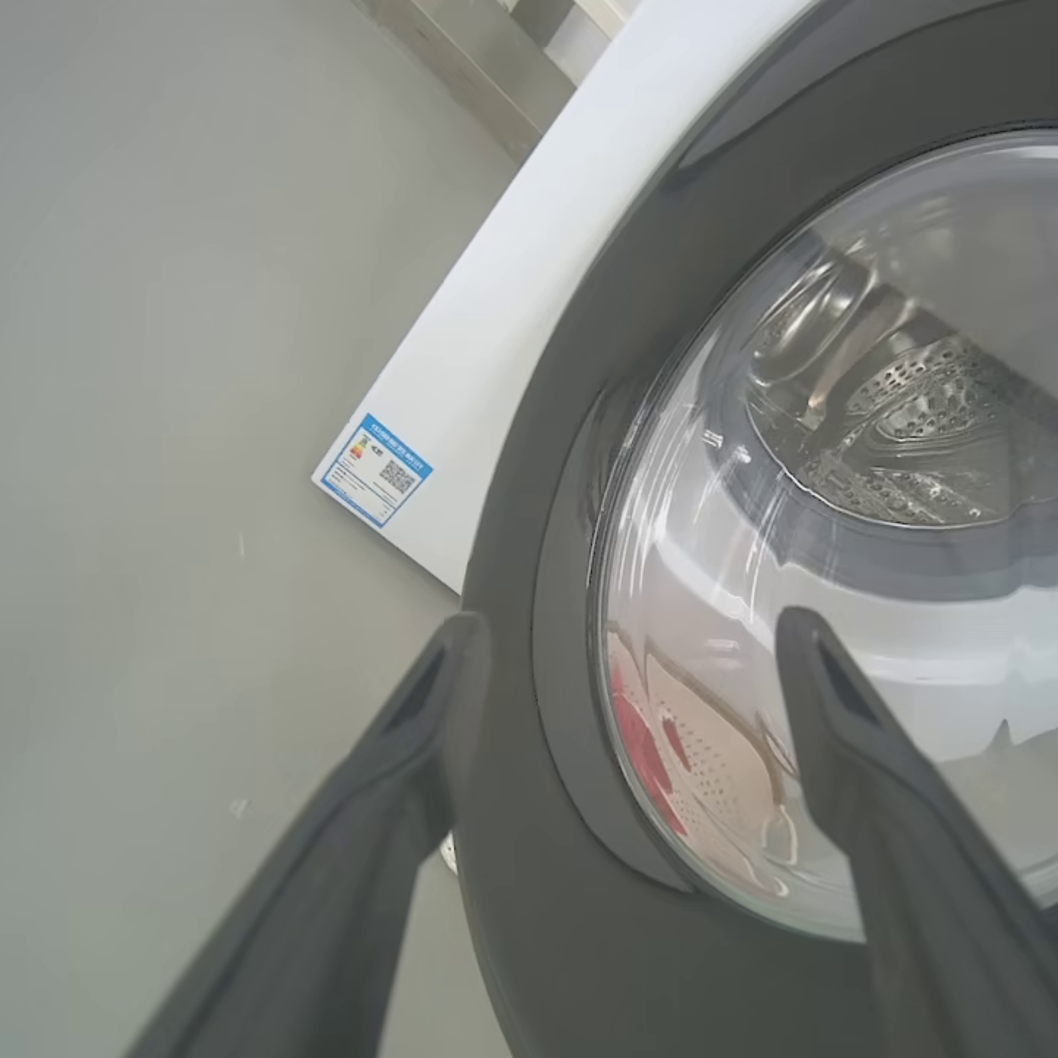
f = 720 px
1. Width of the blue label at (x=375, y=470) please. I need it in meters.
Something like 0.068 meters.
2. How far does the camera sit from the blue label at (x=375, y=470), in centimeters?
Close to 61.4 centimeters.
